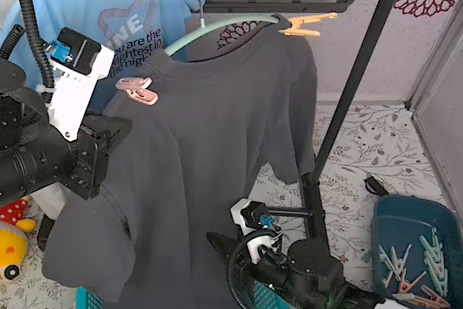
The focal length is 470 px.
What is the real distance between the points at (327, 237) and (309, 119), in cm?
32.8
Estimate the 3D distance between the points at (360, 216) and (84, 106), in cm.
80.1
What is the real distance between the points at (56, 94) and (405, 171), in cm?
95.3
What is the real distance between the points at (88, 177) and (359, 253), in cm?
73.5
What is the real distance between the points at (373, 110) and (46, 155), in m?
1.048
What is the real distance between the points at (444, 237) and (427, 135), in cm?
36.5
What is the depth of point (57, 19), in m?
0.647
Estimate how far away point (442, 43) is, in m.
1.120
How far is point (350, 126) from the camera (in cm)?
119.9
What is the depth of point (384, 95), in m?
1.284
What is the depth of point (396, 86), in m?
1.245
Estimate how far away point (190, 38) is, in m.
0.522
